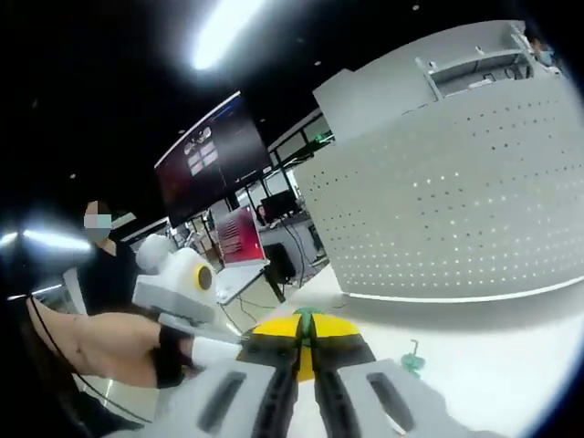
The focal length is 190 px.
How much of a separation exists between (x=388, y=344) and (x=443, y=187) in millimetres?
298

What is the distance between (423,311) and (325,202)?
0.33m

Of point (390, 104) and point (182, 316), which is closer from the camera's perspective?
point (182, 316)

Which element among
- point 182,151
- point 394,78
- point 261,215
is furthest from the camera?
point 261,215

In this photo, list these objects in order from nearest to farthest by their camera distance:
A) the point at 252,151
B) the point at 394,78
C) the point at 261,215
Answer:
the point at 252,151, the point at 394,78, the point at 261,215

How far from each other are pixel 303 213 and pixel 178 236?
428.6 cm

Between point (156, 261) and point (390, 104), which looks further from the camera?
point (390, 104)

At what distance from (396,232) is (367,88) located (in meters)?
2.81

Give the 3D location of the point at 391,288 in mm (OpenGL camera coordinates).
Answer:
(206, -150, -397)

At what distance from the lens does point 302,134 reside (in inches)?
156.12

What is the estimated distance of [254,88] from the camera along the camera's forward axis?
7.334ft

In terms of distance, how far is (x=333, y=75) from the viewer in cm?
236.1

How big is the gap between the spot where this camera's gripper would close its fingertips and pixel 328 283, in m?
0.54

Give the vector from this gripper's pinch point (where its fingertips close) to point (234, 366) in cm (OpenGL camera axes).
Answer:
(-3.5, 0.6, 7.7)

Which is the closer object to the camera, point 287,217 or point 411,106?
point 411,106

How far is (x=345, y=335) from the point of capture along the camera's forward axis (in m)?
0.08

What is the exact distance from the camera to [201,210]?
744mm

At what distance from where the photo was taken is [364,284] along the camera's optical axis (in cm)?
45.2

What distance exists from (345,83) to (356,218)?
9.600 feet

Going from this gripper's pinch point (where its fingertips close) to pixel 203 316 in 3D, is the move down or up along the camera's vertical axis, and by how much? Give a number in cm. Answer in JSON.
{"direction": "down", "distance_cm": 2.8}

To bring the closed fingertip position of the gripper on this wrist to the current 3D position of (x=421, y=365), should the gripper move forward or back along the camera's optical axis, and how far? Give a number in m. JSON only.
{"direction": "forward", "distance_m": 0.075}

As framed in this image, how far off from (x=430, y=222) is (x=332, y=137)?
372.8 centimetres

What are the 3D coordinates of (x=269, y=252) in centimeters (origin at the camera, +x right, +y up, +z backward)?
(-47.2, -39.6, -268.4)

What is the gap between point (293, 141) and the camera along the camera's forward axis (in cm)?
426.1

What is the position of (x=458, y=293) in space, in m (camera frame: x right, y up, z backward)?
(0.313, -0.139, -0.277)

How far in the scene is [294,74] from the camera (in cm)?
215.8

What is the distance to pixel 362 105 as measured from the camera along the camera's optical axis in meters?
2.33
